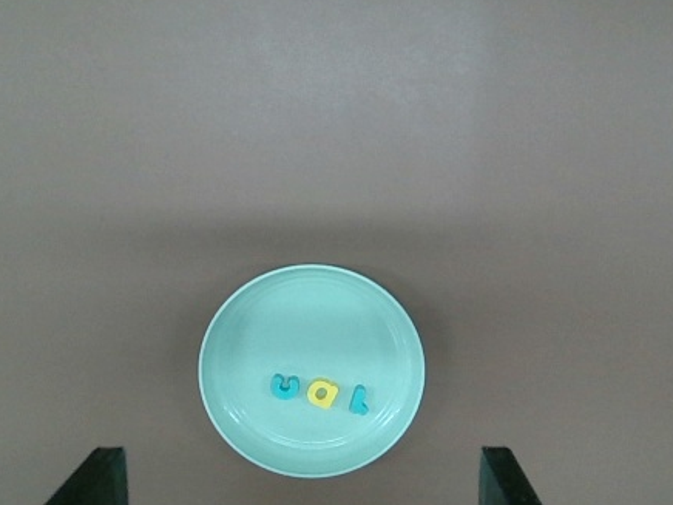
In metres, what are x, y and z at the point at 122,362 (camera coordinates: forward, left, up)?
(0.551, 0.195, -0.100)

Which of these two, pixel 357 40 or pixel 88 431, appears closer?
pixel 357 40

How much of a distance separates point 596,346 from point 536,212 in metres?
0.141

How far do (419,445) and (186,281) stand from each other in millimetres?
267

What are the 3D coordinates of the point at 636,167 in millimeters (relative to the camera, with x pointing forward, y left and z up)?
(522, -266, 75)

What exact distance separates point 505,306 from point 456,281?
2.04 inches

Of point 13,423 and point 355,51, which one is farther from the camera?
point 13,423

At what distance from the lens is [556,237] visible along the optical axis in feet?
1.750

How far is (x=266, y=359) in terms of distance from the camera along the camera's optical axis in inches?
21.50

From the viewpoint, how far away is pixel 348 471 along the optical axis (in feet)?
1.778

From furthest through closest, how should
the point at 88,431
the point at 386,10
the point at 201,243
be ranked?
the point at 88,431 > the point at 201,243 > the point at 386,10

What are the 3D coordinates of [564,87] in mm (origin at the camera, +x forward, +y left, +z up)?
(508, -196, 143)

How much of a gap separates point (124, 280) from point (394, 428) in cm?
27.6

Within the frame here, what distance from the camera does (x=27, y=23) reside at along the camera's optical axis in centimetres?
49.0

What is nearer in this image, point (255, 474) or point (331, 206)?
point (331, 206)

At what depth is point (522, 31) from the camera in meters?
0.498

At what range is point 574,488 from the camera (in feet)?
1.914

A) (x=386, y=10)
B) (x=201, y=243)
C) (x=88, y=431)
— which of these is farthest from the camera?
(x=88, y=431)

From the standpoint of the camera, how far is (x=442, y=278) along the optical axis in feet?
1.771

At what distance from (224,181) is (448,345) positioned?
0.250 metres

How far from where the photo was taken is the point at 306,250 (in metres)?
0.533

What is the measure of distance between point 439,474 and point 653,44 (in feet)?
1.428

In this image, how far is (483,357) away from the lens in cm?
55.5
